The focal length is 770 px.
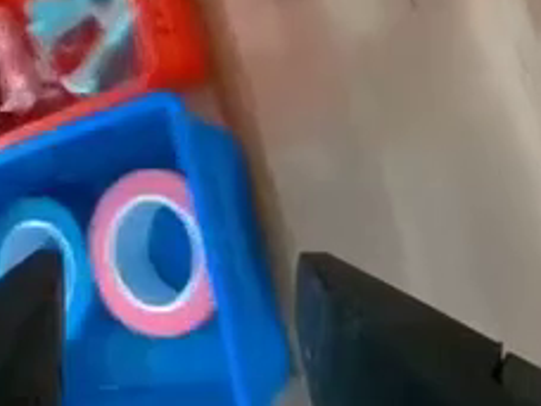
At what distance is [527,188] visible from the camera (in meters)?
0.25

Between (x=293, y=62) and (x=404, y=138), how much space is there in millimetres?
48

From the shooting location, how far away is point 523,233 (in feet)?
0.81

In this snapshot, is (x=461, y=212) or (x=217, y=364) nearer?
(x=461, y=212)

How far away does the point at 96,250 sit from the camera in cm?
29.0

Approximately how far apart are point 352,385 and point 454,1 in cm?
18.8

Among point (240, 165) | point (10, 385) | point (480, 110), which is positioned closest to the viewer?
point (10, 385)

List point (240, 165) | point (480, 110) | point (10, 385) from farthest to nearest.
point (240, 165) > point (480, 110) > point (10, 385)

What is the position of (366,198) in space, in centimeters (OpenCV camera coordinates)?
(3.1, -0.2, 27.0)

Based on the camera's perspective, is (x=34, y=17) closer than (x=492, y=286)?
No

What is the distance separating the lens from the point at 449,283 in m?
0.26

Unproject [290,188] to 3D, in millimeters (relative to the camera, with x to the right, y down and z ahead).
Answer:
(6, -5, 282)

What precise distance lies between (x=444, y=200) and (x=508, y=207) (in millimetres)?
19

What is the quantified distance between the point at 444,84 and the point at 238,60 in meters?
0.08

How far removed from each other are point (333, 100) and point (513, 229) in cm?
7.1

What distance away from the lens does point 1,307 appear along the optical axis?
81 mm

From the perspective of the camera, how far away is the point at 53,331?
8.0 centimetres

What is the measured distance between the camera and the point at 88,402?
0.31m

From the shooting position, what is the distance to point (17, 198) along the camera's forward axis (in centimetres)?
31.9

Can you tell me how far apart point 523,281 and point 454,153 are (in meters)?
0.04

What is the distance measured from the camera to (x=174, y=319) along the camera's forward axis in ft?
0.90

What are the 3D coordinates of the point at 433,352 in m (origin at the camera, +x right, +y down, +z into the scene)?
(0.015, 0.014, 0.079)
